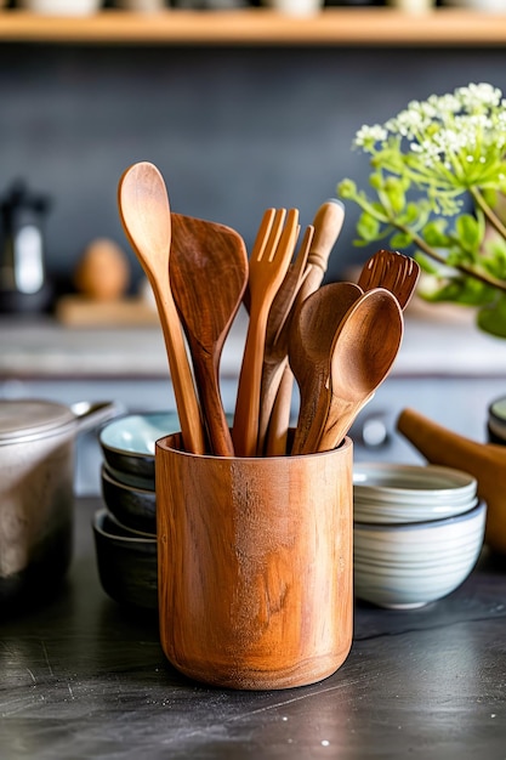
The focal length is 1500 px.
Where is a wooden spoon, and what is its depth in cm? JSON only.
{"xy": [154, 266], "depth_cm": 96.6}
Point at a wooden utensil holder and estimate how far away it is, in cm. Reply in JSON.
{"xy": [255, 565], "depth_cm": 94.8}
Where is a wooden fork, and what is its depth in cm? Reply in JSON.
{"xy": [261, 304], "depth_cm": 98.5}
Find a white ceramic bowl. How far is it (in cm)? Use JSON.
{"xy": [416, 559], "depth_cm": 107.9}
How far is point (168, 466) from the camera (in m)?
0.97
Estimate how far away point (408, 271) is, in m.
0.98
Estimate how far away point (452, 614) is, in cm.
111.3
